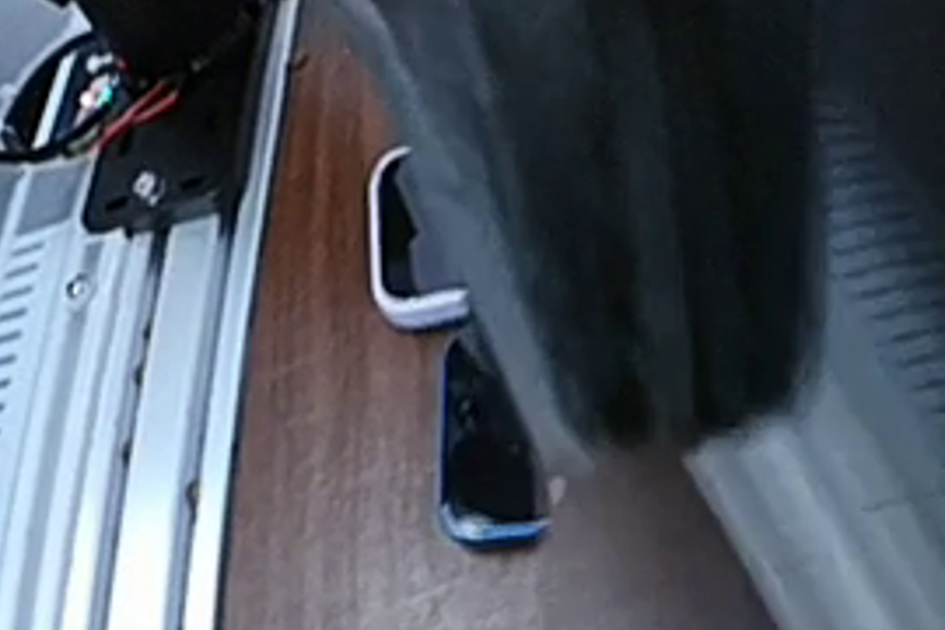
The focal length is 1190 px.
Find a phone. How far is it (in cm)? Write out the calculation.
Position in the image: (488, 470)
Endpoints: (442, 442), (530, 442)
Apparent span = 530 - 442 = 88 px
Real span ≈ 2.6 cm
Depth = focal length · real span / apparent span = 1190 · 2.6 / 88 = 35.2 cm
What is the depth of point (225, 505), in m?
0.37
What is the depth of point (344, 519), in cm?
35.4
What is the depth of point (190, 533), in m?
0.37
